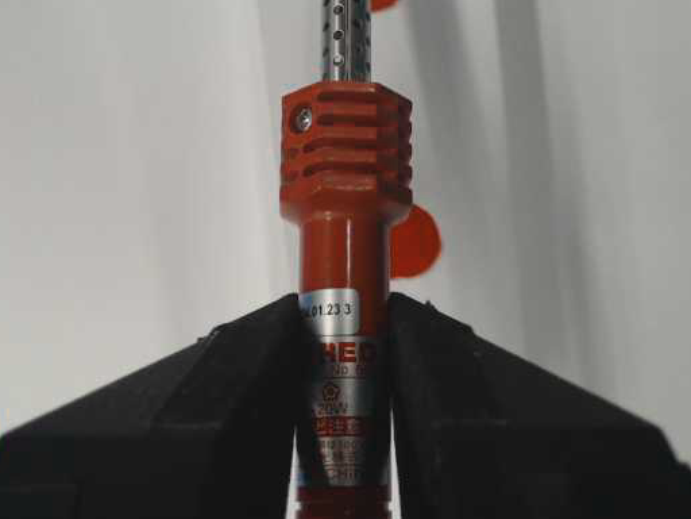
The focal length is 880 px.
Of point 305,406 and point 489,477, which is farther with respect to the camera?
point 305,406

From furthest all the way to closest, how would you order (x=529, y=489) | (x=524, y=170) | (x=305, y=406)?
1. (x=524, y=170)
2. (x=305, y=406)
3. (x=529, y=489)

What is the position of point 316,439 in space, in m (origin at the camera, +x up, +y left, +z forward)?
(-0.030, 0.005, 0.144)

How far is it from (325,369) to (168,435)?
6.7 centimetres

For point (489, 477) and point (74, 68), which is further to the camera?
point (74, 68)

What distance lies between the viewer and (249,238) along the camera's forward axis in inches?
9.27

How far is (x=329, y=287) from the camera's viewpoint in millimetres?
149

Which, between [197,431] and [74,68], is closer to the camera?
[197,431]

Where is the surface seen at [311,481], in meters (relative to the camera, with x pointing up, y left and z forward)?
(-0.036, 0.006, 0.143)

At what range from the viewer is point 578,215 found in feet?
0.768

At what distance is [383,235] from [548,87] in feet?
0.332

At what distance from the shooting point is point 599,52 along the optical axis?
0.234m

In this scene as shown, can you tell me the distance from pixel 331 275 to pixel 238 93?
0.101m

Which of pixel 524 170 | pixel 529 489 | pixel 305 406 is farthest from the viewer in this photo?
pixel 524 170

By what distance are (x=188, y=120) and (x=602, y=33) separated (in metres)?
0.112

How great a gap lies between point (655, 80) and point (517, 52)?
0.123ft

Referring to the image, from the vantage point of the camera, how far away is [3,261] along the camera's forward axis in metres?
0.237

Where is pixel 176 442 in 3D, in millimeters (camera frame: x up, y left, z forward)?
(-16, 15, 78)

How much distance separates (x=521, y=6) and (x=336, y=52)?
94 mm

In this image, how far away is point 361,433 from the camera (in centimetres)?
14.3

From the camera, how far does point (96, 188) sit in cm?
23.6

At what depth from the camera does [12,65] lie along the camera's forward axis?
0.775 feet

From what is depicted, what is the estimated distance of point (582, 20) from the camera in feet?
0.767
